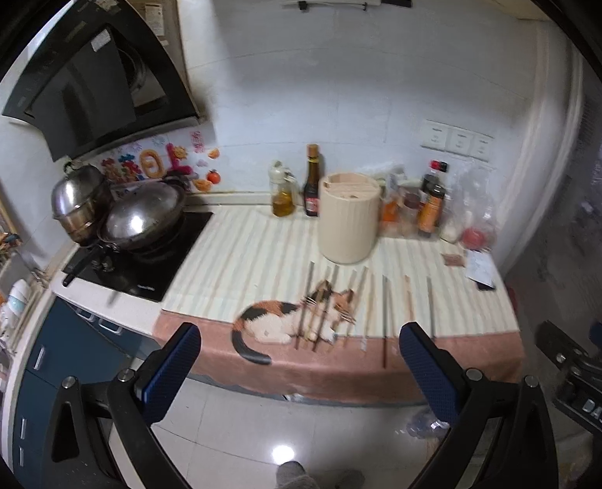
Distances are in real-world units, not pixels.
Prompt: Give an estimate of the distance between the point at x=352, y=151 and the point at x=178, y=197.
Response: Approximately 0.612 meters.

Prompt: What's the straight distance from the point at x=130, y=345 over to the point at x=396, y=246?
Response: About 1.429 meters apart.

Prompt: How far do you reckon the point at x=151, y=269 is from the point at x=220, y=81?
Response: Just about 0.664 meters.

